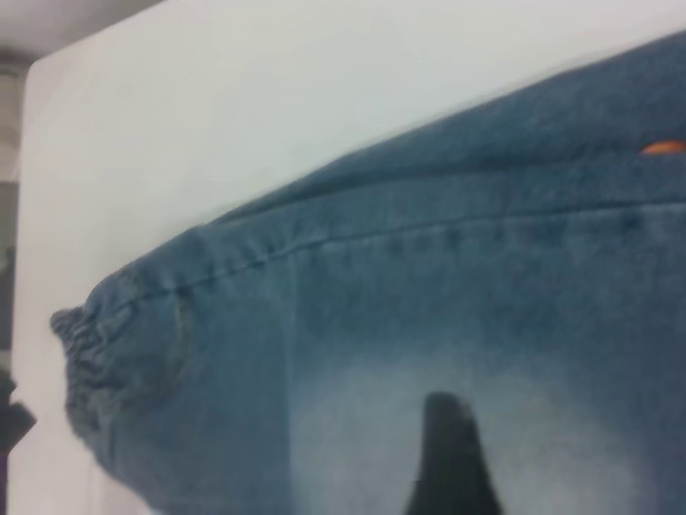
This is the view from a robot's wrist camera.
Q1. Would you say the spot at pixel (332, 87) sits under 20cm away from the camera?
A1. no

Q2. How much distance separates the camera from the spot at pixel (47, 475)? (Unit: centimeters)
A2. Roughly 64.5cm from the viewpoint.

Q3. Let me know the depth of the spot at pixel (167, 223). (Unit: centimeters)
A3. The depth is 46.5cm.

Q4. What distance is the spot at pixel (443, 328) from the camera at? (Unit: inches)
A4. Depth: 9.7in.

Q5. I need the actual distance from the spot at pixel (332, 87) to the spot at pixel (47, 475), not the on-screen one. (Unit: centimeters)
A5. Close to 51.2cm.

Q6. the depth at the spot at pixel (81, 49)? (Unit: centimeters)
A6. Somewhere near 59.0cm.

